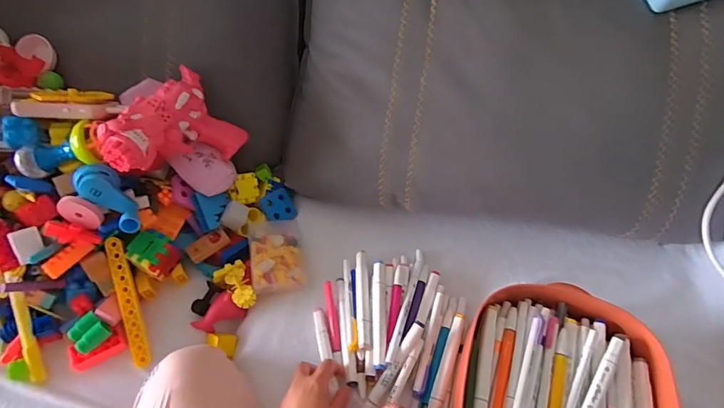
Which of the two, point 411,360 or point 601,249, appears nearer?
point 411,360

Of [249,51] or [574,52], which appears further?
[249,51]

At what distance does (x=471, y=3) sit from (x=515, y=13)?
0.202 feet

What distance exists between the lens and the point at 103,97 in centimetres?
60.7

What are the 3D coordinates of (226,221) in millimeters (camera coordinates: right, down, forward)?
(-208, 27, 660)

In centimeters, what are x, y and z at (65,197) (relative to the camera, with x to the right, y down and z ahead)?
(-38.9, -0.8, 56.6)

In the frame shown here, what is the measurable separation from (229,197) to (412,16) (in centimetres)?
38.2

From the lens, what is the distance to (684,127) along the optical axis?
1.819 ft

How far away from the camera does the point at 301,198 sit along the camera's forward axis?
71.9 cm

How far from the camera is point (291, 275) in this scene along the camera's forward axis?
63.4 centimetres

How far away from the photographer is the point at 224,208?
663mm

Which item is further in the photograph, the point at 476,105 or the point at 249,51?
the point at 249,51

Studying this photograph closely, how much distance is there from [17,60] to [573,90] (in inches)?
30.81

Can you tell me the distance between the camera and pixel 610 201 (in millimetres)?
577

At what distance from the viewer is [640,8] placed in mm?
575

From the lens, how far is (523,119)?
563mm

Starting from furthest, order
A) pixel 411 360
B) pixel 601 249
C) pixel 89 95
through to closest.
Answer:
pixel 601 249
pixel 89 95
pixel 411 360

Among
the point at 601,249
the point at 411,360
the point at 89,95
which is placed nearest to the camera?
the point at 411,360

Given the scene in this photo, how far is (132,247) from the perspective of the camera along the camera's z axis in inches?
23.33

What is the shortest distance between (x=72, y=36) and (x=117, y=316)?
1.396 ft

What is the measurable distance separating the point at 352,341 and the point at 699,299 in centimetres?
48.0

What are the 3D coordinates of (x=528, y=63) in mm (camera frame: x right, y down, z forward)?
(214, -180, 555)

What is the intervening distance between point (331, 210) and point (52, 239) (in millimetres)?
386
